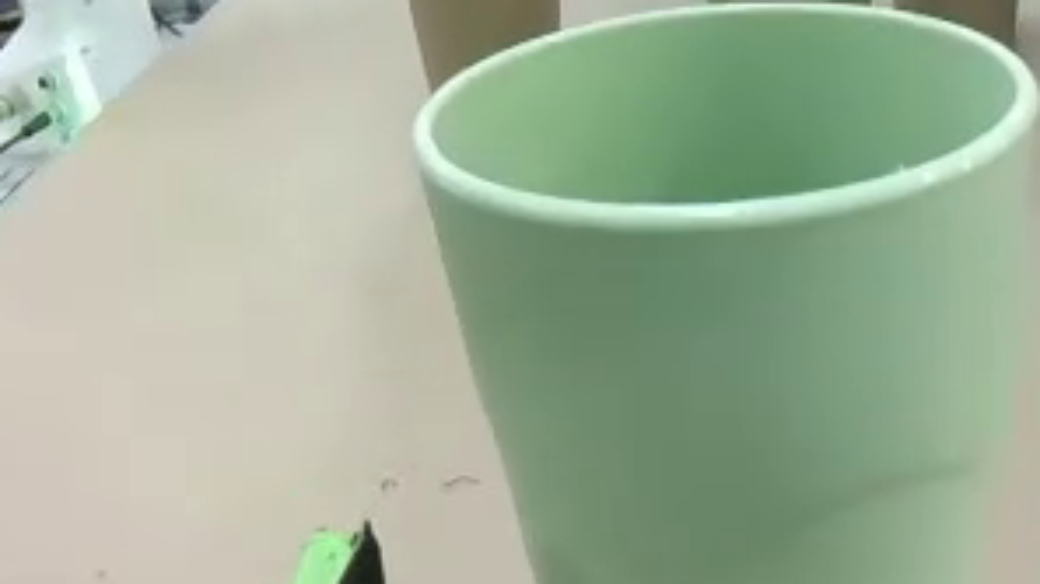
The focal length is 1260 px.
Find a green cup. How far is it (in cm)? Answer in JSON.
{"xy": [740, 442], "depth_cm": 13.9}
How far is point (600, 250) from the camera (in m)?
0.131
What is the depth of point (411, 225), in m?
0.542
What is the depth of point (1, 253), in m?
0.561
